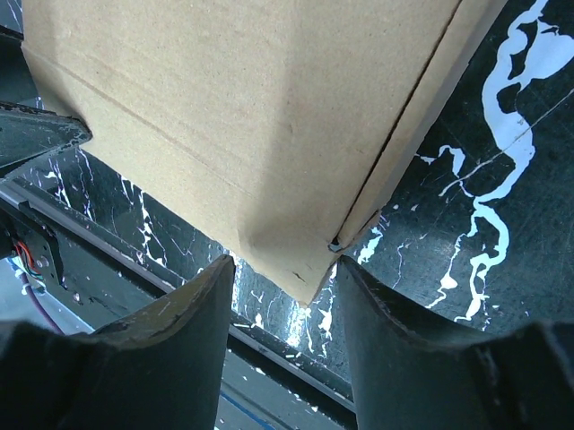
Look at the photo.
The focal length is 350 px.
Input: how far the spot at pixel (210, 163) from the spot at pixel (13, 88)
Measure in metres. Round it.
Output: 0.15 metres
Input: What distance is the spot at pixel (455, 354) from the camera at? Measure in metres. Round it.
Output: 0.04 metres
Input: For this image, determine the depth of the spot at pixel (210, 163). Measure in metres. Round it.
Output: 0.14 metres
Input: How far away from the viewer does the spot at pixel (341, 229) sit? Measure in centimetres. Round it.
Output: 12 centimetres
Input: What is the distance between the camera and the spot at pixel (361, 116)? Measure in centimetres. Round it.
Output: 10 centimetres
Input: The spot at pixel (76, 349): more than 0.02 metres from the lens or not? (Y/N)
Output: Y
